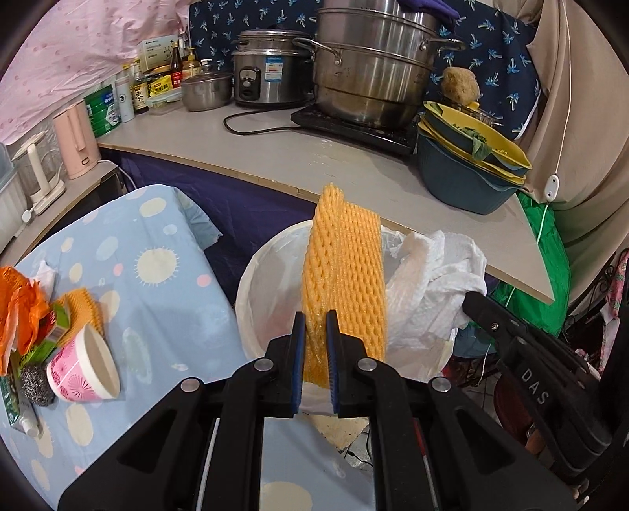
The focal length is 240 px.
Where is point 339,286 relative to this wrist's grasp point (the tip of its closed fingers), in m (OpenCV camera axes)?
(0.014, -0.017, 0.007)

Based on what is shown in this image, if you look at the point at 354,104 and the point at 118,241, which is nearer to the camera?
the point at 118,241

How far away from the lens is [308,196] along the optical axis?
0.354 metres

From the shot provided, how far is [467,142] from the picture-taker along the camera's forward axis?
271 millimetres

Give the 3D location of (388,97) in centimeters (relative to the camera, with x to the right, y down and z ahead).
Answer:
(14.8, -31.8, 39.5)

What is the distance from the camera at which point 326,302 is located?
0.411 ft

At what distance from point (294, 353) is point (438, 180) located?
38.6 centimetres

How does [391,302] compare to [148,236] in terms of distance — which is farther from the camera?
[148,236]

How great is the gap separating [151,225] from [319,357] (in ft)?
1.133

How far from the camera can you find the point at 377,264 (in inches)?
6.40

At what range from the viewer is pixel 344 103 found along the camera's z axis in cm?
43.3

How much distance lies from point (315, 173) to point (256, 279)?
21.4 cm

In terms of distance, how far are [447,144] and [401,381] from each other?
35.8 centimetres

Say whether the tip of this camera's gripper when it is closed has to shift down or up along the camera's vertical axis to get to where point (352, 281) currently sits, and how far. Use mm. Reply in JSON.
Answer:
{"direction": "up", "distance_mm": 19}

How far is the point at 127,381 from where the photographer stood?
0.569 ft

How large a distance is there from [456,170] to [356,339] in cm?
34.4

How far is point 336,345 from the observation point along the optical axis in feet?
0.293

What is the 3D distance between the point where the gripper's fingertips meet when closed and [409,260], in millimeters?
81

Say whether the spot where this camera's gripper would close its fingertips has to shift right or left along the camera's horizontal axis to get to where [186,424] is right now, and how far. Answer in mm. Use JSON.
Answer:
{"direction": "left", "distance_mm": 35}

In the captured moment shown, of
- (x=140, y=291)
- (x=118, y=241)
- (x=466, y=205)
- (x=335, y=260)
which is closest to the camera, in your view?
(x=335, y=260)

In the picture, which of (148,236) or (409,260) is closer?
(409,260)

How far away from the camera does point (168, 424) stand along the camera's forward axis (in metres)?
0.048

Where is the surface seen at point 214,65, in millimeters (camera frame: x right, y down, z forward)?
(-460, -866, 781)

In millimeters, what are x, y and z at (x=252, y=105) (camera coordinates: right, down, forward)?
(-189, -446, 606)

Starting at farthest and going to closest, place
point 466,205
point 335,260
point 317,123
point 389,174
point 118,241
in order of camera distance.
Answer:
1. point 317,123
2. point 389,174
3. point 466,205
4. point 118,241
5. point 335,260

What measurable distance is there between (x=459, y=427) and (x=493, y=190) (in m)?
0.392

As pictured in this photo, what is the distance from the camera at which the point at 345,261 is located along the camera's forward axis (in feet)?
0.491
